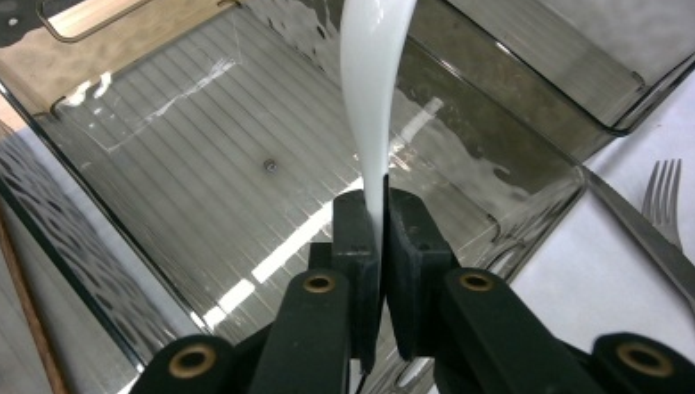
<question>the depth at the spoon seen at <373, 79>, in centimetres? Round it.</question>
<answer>Roughly 8cm.</answer>
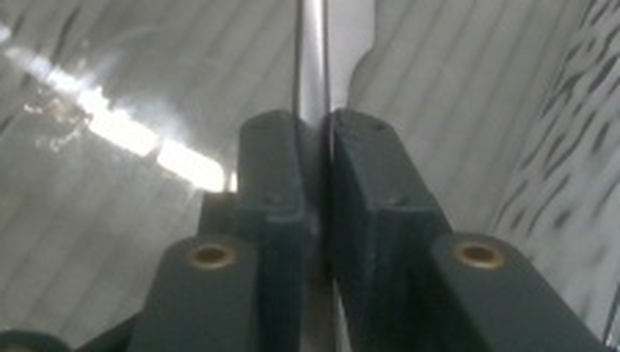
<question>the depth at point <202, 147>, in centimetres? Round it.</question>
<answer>Roughly 19cm.</answer>
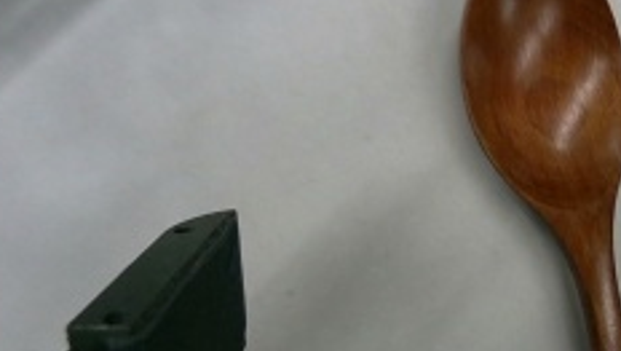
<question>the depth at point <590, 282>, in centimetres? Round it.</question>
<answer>Roughly 13cm.</answer>
